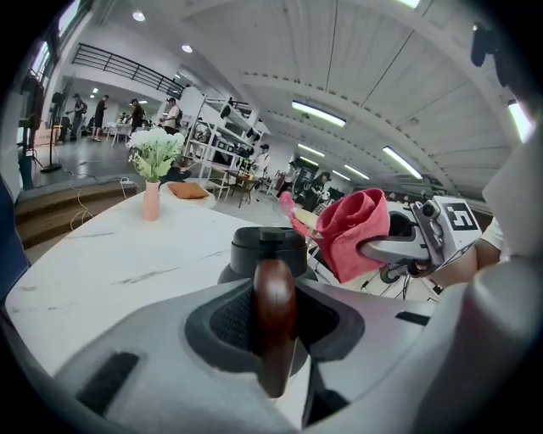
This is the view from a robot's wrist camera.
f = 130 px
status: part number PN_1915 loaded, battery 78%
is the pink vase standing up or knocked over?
The pink vase is standing upright on the table.
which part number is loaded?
The loaded part number is PN_1915.
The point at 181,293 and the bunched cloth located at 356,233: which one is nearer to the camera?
The bunched cloth located at 356,233
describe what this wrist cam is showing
A fisheye view over a white table with a vase of pale flowers, a second gripper on the right holding a pinkish-red cloth, and people and shelving in a large room behind.
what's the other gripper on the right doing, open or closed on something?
Closed on a pinkish-red cloth.
